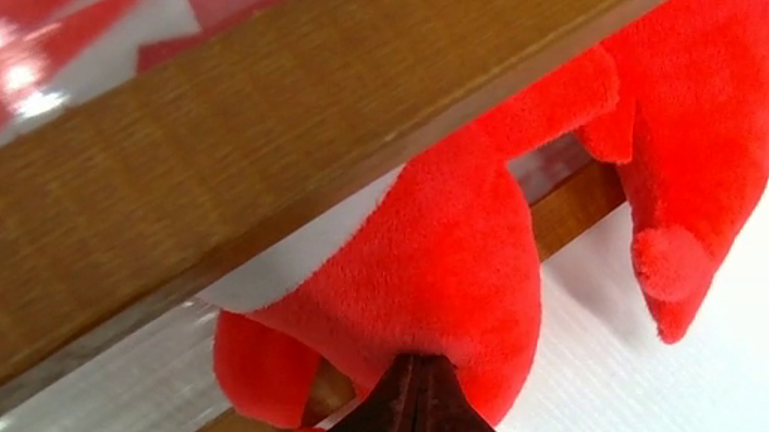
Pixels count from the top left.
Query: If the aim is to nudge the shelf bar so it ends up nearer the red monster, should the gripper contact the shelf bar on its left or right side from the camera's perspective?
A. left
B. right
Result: A
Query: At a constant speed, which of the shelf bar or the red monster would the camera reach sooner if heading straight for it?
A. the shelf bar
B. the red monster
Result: A
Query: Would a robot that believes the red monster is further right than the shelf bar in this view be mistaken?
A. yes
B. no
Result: B
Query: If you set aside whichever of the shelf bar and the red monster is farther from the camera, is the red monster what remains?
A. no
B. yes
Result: A
